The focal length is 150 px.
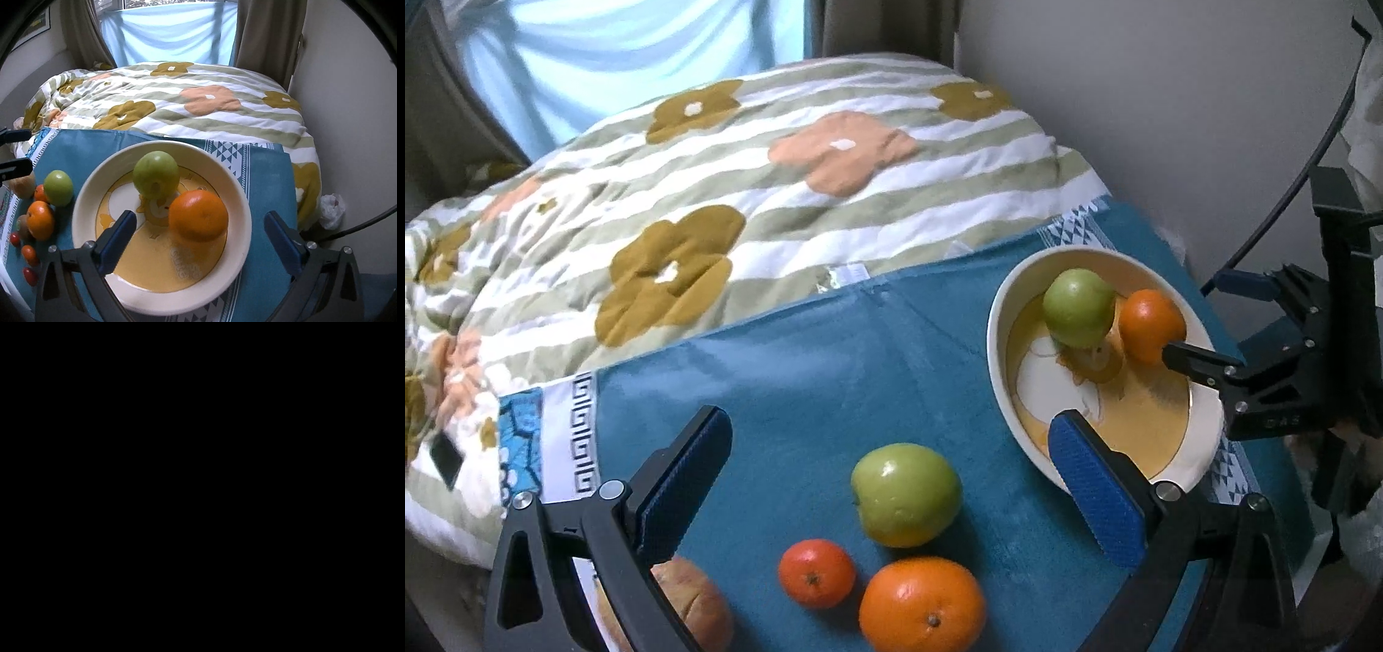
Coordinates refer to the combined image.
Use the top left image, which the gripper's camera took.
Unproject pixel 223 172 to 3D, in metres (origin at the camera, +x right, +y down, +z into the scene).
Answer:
(0.028, 0.004, 0.171)

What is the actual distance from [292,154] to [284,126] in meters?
0.14

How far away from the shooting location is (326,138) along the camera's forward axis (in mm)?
581

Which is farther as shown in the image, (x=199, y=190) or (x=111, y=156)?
(x=111, y=156)

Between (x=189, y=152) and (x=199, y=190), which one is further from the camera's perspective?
(x=189, y=152)

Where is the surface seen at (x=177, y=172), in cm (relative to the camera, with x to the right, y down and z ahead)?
(-2.3, 0.4, 16.3)

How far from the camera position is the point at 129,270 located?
126 millimetres

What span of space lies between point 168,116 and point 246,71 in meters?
0.70

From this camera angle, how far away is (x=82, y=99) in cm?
70.3

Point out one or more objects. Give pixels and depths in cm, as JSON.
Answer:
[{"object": "cloth", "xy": [268, 178], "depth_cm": 19.8}, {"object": "green apple", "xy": [156, 178], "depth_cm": 14.7}, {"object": "orange", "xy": [198, 215], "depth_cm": 12.3}]

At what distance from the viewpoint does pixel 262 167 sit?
0.684 ft

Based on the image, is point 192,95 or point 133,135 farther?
point 192,95

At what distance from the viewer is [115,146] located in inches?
9.09

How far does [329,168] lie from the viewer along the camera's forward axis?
0.55 m

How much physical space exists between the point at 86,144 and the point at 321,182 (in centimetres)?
68.6

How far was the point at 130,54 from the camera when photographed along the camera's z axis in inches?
42.33

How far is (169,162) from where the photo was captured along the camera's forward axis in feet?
0.51

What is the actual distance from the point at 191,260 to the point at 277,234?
98 millimetres
